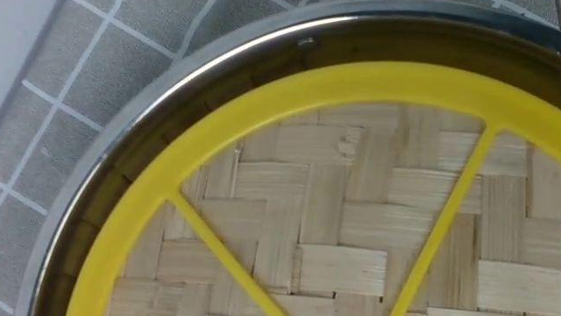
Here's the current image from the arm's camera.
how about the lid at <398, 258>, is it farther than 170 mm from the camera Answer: Yes.
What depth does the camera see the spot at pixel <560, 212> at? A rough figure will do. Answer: 24 cm.
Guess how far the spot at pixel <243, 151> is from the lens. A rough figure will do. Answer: 27 cm.
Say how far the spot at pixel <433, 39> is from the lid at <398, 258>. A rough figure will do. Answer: 8 cm.
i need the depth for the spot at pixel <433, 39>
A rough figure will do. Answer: 28 cm.
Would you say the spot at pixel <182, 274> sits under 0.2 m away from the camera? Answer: No.
